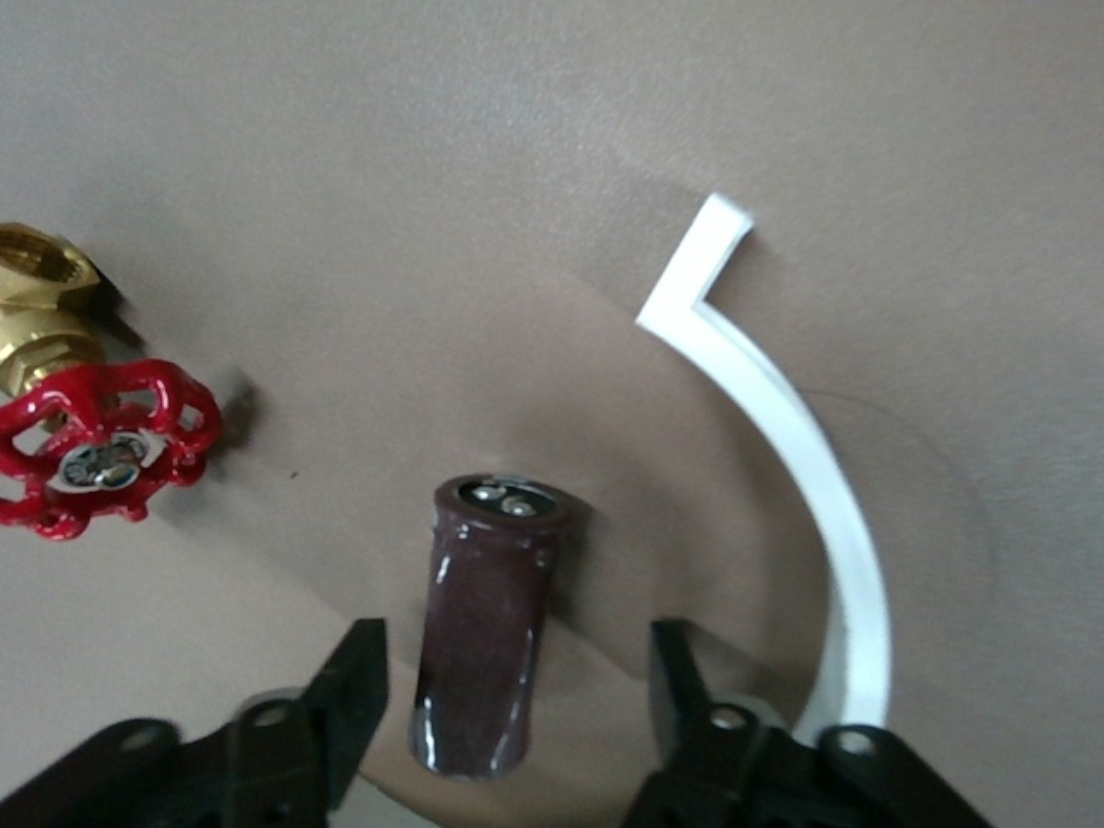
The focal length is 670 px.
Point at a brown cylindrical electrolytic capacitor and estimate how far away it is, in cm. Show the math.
Position in the image: (489, 621)
Opposite edges: (448, 775), (512, 476)
Size in the image = √((512 − 448)² + (775 − 476)²) = 306 px
Actual size ≈ 6.5 cm
Distance = focal length × actual size ÷ size in the image = 670 × 6.5 ÷ 306 = 14.2 cm
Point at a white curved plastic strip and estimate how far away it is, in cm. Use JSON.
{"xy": [811, 501], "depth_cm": 12.1}
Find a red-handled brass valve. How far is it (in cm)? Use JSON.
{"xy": [87, 432], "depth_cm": 13.4}
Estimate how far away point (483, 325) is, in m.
0.151
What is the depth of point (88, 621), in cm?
19.8
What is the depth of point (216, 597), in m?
0.184
